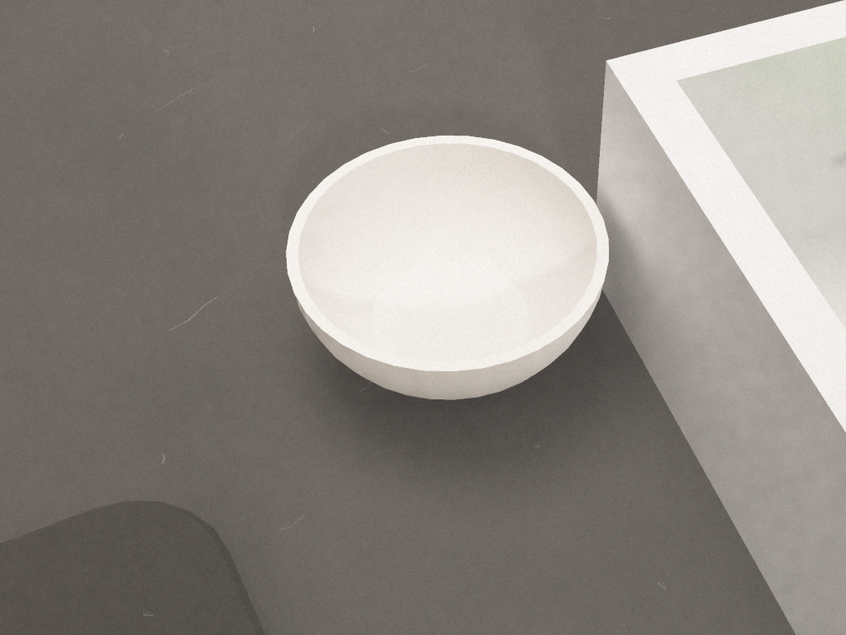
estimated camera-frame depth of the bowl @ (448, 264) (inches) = 17.4
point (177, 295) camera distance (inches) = 17.5
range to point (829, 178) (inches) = 16.9
